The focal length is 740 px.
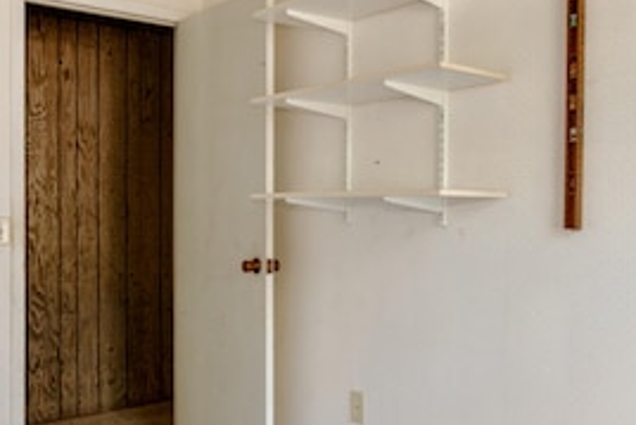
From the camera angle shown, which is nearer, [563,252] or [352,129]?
[563,252]

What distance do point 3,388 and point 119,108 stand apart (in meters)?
1.82

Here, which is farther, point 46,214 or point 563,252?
point 46,214

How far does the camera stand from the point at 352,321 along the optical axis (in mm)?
2777

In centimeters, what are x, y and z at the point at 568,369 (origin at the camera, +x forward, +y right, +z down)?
(206, 70, 44)

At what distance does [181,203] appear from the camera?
3.50m

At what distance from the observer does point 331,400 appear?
2.88m

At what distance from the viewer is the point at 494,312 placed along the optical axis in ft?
7.41

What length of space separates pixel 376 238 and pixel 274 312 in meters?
0.66

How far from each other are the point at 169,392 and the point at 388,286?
2390 millimetres

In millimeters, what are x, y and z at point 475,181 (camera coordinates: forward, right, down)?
(2312, 489, -94)

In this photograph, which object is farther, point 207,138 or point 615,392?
point 207,138

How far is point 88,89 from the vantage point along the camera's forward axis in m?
4.12

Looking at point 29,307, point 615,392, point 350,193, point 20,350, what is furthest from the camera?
point 29,307

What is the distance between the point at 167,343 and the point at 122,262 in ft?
1.94

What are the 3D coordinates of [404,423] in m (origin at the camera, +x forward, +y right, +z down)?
(2.56, 0.30, 0.74)

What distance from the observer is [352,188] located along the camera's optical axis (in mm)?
2723

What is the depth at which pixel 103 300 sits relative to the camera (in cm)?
425

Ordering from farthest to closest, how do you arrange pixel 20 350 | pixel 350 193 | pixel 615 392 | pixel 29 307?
pixel 29 307
pixel 20 350
pixel 350 193
pixel 615 392

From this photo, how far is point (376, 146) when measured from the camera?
266cm

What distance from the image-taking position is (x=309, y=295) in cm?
298

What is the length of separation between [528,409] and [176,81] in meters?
2.23

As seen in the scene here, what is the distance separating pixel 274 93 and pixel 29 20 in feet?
5.61
